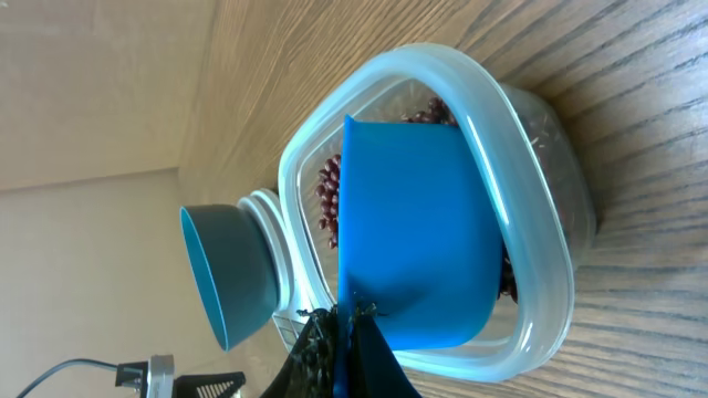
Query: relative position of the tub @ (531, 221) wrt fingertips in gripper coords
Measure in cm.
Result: Go 4.6 centimetres to the right, 2.8 centimetres up and 0.9 centimetres forward.
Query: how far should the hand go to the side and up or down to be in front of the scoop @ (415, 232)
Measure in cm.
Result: Move the gripper 1.8 centimetres to the right and 1.9 centimetres up.
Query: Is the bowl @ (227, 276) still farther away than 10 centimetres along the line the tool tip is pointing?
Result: Yes
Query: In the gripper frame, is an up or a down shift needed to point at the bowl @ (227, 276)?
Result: To aim directly at the bowl @ (227, 276), the end effector must shift, in its own frame, down.
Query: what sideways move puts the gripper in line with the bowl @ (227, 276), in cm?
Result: About 11.7 centimetres to the left.
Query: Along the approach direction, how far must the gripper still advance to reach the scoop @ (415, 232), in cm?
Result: Estimated 1.8 centimetres.
